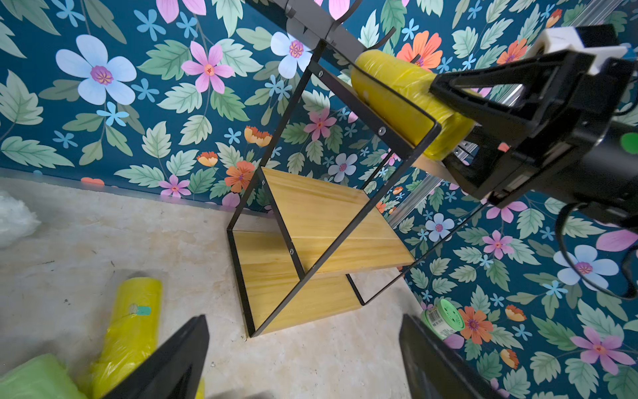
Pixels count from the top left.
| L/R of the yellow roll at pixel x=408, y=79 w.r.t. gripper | Right |
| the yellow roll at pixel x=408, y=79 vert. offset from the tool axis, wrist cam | 9 cm up |
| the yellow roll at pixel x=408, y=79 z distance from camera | 21 cm |
